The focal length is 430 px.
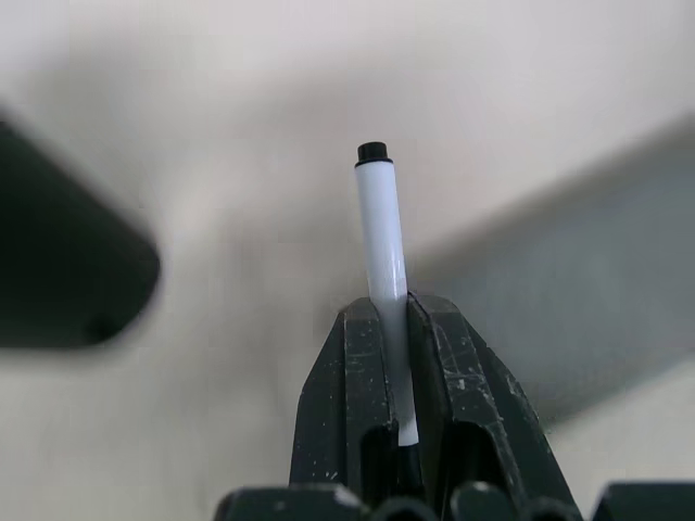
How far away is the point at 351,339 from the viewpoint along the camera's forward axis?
0.246 feet

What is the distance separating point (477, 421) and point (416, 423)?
32 mm

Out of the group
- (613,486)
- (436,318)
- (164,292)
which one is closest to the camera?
(613,486)

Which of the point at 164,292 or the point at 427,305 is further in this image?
the point at 164,292

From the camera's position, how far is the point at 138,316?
16.8cm

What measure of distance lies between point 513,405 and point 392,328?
0.033 m

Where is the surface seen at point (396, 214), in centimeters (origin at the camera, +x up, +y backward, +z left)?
(1.1, -9.5, -1.1)

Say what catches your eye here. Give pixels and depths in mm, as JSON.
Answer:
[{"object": "slim black-capped marker", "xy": [381, 221], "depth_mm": 92}]

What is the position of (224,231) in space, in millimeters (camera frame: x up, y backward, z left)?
(13, -171, 49)

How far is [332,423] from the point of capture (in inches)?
2.40

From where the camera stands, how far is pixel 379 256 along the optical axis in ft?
0.304

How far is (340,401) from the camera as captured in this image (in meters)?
0.064

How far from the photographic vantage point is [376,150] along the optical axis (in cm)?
9.3

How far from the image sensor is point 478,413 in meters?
0.061

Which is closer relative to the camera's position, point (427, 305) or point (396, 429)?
point (396, 429)

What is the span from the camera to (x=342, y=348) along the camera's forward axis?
0.243 ft

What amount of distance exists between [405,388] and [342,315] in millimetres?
21

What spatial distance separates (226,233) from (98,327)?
0.187 feet
